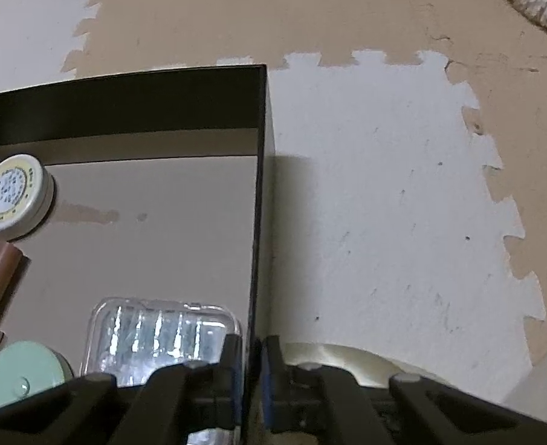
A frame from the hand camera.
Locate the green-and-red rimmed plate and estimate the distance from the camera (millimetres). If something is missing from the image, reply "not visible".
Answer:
not visible
How far away does the black box @ column 125, row 99 sit from the point where this was shot? Report lengths in millimetres. If something is missing from the image, reply "not visible".
Answer:
223 mm
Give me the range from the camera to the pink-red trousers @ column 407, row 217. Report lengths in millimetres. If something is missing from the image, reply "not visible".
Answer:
not visible
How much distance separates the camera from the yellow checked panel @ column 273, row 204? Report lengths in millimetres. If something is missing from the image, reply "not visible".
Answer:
not visible
